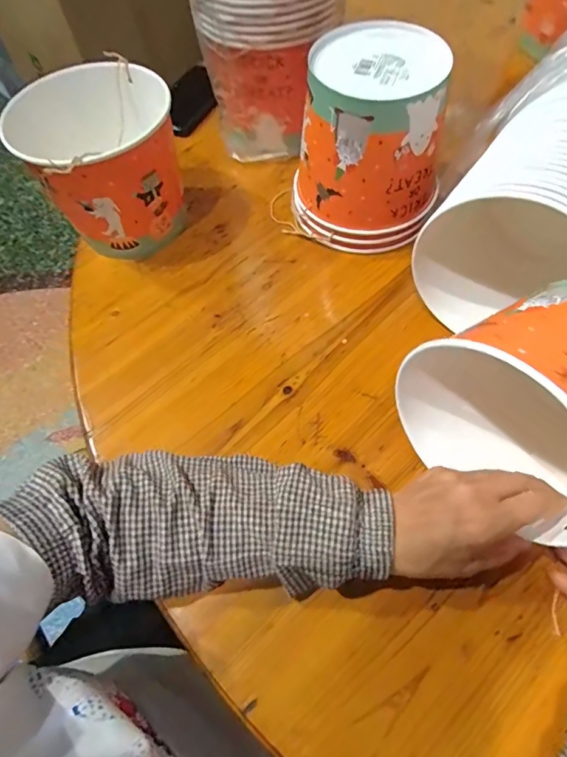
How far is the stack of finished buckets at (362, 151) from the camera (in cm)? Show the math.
Endpoints: (386, 19), (356, 253)
Physical span ≈ 25.0 cm
Apparent span = √((386 - 356)² + (253 - 19)²) = 236 px
Focal length ≈ 450 px
Depth = focal length · physical span / apparent span = 450 · 25.0 / 236 = 47.7 cm
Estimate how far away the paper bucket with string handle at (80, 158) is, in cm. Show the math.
Endpoints: (110, 59), (110, 258)
Physical span ≈ 21.8 cm
Apparent span = 258 - 59 = 199 px
Depth = focal length · physical span / apparent span = 450 · 21.8 / 199 = 49.3 cm
